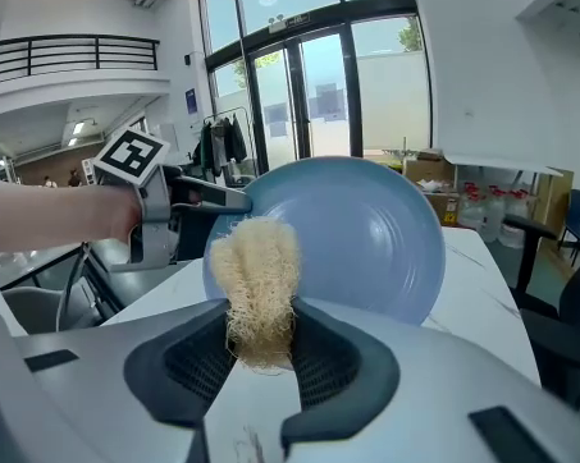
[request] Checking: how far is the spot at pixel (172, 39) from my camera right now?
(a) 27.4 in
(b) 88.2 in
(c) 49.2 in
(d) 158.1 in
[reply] (b)
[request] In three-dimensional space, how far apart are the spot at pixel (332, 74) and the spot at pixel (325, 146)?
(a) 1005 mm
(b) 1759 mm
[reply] (a)
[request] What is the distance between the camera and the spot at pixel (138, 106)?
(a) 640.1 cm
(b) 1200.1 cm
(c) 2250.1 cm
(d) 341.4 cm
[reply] (d)
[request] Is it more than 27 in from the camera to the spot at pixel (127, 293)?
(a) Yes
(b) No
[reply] (a)
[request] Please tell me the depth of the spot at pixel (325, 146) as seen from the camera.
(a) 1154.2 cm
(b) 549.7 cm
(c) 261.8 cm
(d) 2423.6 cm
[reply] (c)
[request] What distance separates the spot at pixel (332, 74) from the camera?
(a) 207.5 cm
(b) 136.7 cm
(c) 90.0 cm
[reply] (a)
